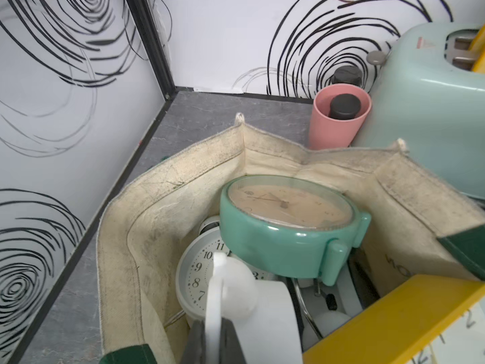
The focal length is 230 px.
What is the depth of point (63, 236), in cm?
44.6
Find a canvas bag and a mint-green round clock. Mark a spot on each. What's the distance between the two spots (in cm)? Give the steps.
Canvas bag: at (424, 219), depth ≈ 16.3 cm
Mint-green round clock: at (292, 226), depth ≈ 17.0 cm
Gap across the image ≈ 9.4 cm
Depth gap = 17.0 - 16.3 = 0.7 cm
Total distance = √(gap across the image² + depth gap²) = √(9.4² + 0.7²) = 9.4 cm
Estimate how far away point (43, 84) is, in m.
0.36
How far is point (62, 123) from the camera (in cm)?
40.2
